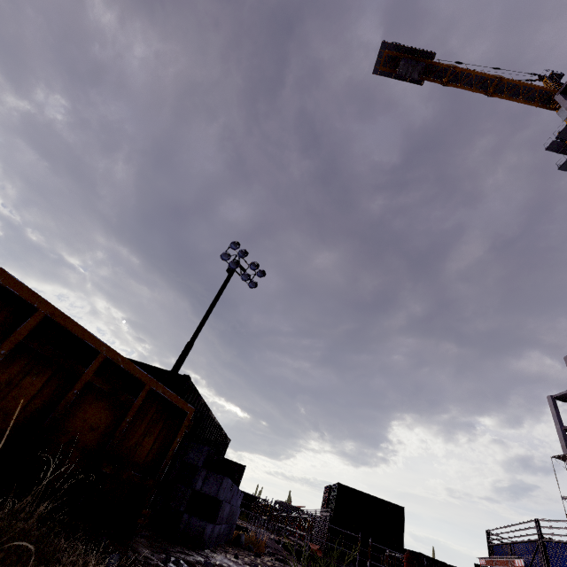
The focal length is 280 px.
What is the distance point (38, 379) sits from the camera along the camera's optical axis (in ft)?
9.29

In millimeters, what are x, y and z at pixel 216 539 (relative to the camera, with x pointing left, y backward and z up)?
(1417, -6008, -5416)

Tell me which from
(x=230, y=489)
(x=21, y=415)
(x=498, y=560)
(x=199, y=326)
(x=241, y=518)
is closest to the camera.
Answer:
(x=21, y=415)

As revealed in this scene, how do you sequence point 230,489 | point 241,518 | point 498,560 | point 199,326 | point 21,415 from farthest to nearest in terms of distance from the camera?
point 241,518 → point 199,326 → point 498,560 → point 230,489 → point 21,415

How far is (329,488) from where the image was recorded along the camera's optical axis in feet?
92.2

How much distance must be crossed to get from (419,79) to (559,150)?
17832mm

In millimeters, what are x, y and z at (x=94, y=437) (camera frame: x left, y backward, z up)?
(2174, -3258, -1766)

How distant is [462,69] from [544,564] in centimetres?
4507

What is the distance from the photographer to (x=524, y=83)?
109 feet

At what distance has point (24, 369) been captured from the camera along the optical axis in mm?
2736

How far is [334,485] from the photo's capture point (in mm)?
26906

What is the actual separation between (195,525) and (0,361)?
4812 mm

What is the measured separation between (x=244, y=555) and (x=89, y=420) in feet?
16.9

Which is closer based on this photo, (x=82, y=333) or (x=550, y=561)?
(x=82, y=333)

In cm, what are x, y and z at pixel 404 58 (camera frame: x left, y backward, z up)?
(-1480, -3469, 2748)

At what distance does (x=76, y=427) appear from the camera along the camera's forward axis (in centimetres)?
311

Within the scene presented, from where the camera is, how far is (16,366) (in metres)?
2.69

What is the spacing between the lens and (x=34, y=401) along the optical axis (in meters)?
2.79

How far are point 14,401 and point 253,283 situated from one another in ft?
45.8

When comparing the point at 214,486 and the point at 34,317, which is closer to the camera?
the point at 34,317

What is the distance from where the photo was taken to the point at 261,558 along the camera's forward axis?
6.11 m

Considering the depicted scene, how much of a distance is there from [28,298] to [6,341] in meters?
0.42

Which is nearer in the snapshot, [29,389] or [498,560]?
[29,389]
